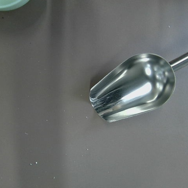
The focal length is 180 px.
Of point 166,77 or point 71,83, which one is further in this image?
point 71,83

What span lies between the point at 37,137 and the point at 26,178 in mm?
85

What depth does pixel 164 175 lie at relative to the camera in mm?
358

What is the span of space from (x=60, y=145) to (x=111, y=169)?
0.360ft

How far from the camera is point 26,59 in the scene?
32.9cm

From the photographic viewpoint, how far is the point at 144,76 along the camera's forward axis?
0.315 metres

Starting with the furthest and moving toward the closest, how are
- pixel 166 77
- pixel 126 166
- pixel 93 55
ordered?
1. pixel 126 166
2. pixel 93 55
3. pixel 166 77

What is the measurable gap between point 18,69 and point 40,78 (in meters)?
0.043

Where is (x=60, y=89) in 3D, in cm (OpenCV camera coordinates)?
(-6.2, -0.8, 33.6)

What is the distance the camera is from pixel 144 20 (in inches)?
12.93

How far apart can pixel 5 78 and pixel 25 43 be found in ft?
0.246

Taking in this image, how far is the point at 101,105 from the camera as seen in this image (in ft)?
1.082

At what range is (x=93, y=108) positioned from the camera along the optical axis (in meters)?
0.340

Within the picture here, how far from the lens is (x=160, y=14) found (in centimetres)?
32.8

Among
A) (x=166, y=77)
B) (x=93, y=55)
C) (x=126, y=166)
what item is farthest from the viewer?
(x=126, y=166)

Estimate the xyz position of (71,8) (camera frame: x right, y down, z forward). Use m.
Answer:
(-0.040, -0.154, 0.322)

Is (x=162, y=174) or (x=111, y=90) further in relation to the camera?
(x=162, y=174)

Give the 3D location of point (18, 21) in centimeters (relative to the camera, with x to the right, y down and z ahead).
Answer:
(-13.5, -13.0, 32.2)

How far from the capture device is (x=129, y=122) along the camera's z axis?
13.63 inches

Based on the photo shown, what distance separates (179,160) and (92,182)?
0.176 meters

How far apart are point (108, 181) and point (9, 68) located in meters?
0.287

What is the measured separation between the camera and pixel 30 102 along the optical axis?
1.104 ft
